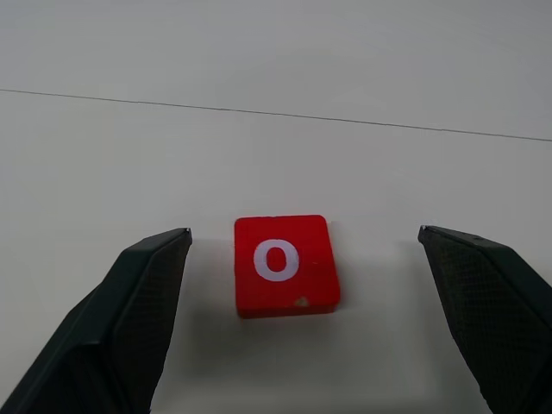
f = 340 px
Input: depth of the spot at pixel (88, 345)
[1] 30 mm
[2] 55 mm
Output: 2
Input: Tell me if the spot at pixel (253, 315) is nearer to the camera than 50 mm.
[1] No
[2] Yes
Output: 1
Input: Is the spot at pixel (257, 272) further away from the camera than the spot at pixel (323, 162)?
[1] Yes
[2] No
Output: 2
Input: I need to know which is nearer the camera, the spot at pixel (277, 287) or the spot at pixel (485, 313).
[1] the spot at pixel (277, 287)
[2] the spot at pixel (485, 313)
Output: 2
